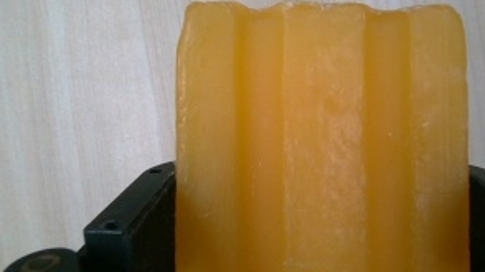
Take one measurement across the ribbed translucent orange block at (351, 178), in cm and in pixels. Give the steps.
Physical size ≈ 6.3 cm
Edges: (178, 178), (467, 178)
Size in pixels = 467 − 178 = 289 px
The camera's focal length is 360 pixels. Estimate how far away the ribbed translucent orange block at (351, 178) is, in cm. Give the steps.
Distance from the camera = focal length × physical size / size in pixels = 360 × 6.3 / 289 = 7.8 cm
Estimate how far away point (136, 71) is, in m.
0.169
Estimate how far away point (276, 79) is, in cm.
7.6
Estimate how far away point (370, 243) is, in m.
0.076
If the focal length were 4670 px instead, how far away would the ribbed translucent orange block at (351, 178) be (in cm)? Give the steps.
Distance from the camera = focal length × physical size / size in pixels = 4670 × 6.3 / 289 = 101.8 cm
